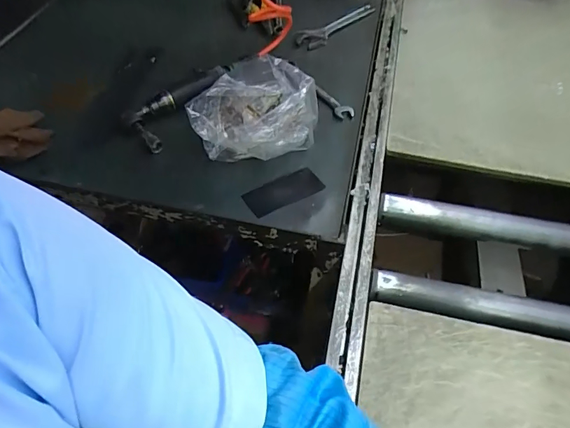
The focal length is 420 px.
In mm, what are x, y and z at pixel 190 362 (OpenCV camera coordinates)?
(-49, 78, 213)

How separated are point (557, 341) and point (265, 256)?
23.01 inches

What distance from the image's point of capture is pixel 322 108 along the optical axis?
73.2cm

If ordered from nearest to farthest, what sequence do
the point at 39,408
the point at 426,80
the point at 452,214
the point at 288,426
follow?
the point at 39,408 < the point at 288,426 < the point at 452,214 < the point at 426,80

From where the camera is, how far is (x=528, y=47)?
2.945ft

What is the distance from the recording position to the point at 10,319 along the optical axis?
154mm

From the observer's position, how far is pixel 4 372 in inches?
5.85

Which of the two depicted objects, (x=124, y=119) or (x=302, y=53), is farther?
(x=302, y=53)

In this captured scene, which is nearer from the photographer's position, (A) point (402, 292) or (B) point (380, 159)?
(A) point (402, 292)

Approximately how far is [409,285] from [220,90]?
40.8 cm

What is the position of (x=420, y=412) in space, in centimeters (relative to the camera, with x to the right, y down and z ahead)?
(14.7, 21.6, 44.7)

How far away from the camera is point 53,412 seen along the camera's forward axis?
16.5 centimetres

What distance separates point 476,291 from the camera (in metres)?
0.564

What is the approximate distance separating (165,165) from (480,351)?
20.40 inches

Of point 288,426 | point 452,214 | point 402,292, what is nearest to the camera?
point 288,426

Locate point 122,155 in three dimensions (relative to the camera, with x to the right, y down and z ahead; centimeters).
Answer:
(-26.3, -9.3, 67.6)

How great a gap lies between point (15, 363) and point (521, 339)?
53.6 cm

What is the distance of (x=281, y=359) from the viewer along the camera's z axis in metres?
0.270

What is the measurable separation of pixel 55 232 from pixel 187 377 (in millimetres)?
95

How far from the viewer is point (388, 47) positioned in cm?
92.2

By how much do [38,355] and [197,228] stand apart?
33.10 inches

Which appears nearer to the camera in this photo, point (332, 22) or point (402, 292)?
point (402, 292)

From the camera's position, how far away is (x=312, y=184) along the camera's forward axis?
65.7cm
